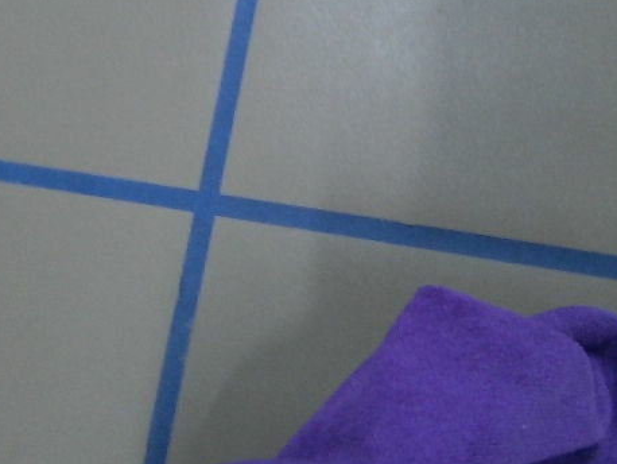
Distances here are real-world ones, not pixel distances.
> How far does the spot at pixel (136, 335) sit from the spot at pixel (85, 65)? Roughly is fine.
5 inches
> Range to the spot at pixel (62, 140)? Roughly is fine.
12 inches
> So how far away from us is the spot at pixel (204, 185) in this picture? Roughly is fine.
11 inches
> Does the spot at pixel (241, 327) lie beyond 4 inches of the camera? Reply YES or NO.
YES
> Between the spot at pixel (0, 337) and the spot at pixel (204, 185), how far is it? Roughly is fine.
5 inches
